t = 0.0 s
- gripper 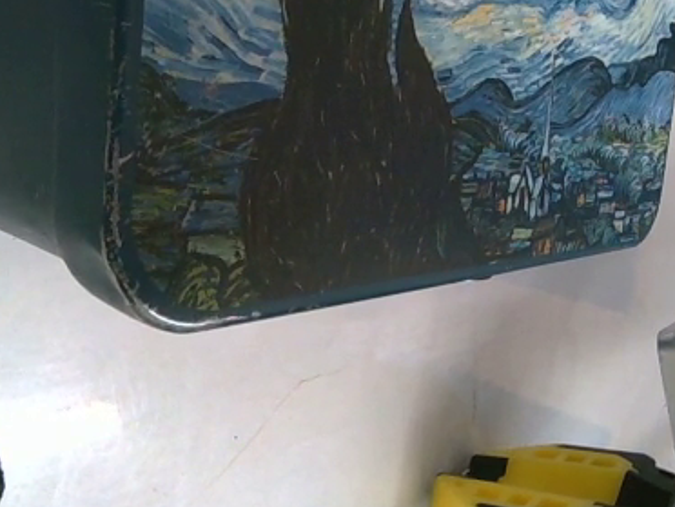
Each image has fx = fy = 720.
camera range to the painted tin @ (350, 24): 10 cm.
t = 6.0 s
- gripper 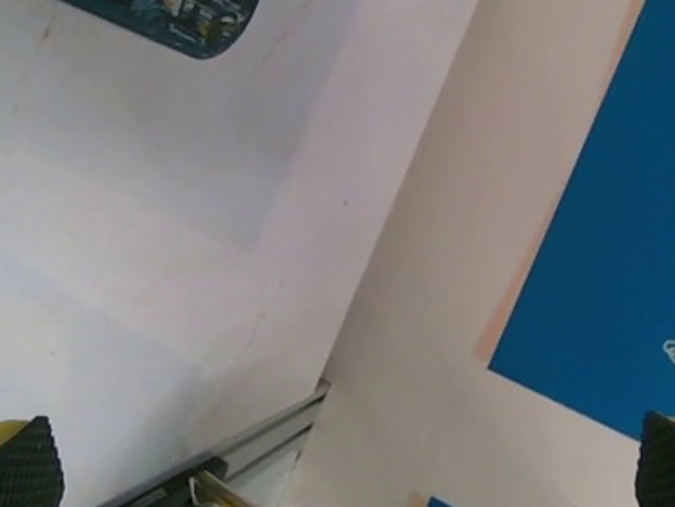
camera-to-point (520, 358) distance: 63 cm.
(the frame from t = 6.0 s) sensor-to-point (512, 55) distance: 63 cm.
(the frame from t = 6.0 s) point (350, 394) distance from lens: 68 cm.
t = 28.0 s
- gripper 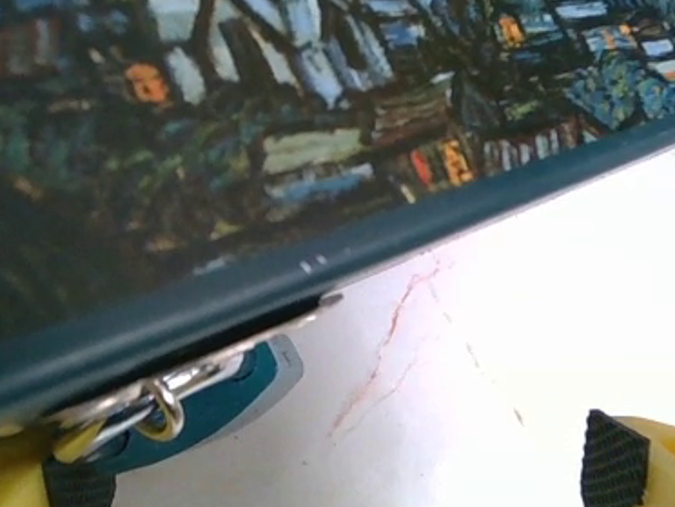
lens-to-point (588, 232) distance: 18 cm.
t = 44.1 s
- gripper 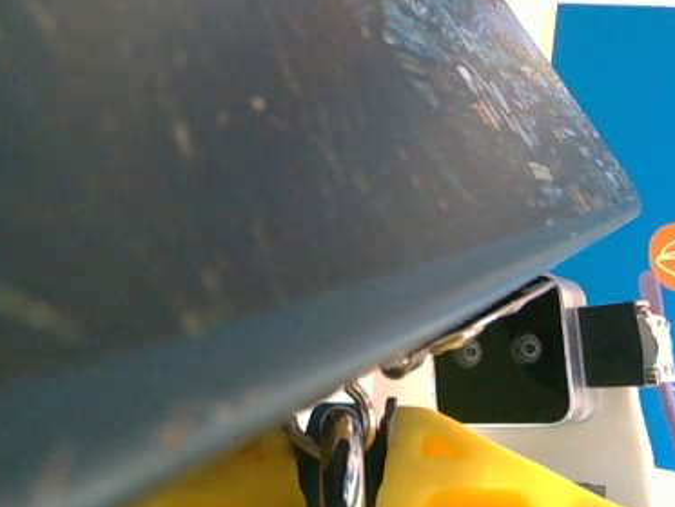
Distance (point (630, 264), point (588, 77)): 18 cm.
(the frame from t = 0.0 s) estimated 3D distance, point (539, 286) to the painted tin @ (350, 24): 24 cm.
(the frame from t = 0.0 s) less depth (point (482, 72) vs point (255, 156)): Point (255, 156).
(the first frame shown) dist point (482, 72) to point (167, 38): 7 cm.
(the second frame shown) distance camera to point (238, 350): 43 cm.
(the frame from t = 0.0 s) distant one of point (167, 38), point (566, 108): Point (566, 108).
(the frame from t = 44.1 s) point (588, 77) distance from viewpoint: 66 cm.
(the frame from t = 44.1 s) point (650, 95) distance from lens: 65 cm.
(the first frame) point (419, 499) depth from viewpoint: 28 cm.
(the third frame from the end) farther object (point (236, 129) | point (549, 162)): Point (549, 162).
